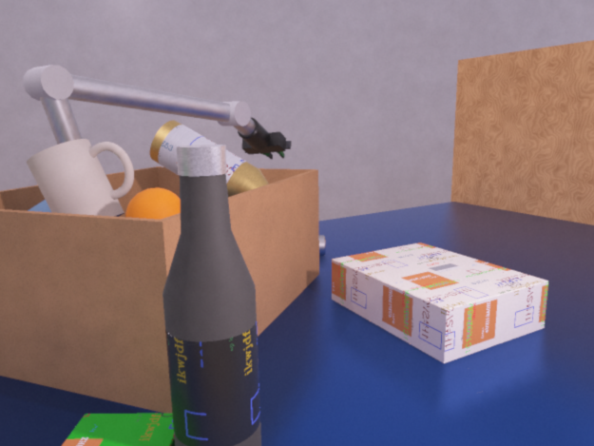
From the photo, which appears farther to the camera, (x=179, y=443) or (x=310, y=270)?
(x=310, y=270)

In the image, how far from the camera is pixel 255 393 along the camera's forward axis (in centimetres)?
31.7

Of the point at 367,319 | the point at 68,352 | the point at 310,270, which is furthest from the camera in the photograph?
the point at 310,270

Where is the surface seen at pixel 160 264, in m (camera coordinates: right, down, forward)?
(-0.109, 0.033, 0.379)

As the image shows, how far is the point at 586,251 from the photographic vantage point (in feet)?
2.860

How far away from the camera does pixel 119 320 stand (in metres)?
0.407

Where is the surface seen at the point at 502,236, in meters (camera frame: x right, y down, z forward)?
(0.430, 0.028, 0.994)

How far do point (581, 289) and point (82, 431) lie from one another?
66.1 cm

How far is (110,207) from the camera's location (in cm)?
52.3

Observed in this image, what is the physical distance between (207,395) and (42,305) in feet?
0.751

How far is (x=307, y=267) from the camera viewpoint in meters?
0.712

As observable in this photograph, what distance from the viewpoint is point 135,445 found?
12.75 inches

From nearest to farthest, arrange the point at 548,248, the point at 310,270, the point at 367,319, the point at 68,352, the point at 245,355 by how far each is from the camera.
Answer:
the point at 245,355 → the point at 68,352 → the point at 367,319 → the point at 310,270 → the point at 548,248

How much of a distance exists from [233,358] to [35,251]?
0.788 feet

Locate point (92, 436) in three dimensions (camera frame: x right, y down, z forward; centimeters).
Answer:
(-14.4, 15.1, 33.4)

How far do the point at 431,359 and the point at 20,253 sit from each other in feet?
1.353

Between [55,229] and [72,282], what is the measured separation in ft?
0.160

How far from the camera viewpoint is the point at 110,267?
398 mm

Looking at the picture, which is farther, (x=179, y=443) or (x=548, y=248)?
(x=548, y=248)

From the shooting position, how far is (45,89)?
2.417 ft

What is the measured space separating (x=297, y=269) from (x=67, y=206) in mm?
306

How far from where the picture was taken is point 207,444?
0.303 m

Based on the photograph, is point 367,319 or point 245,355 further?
point 367,319
